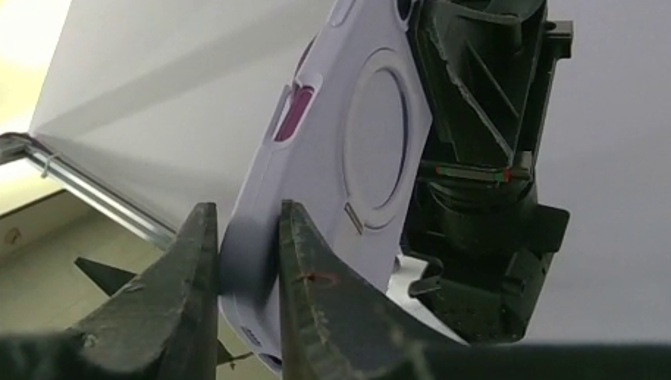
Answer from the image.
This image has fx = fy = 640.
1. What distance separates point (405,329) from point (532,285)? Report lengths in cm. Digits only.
34.1
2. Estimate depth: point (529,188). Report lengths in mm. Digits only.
338
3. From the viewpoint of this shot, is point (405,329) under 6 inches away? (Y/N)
Y.
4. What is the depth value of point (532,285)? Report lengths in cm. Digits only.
39.9
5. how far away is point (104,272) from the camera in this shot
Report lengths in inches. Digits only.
32.7
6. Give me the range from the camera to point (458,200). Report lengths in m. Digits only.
0.339
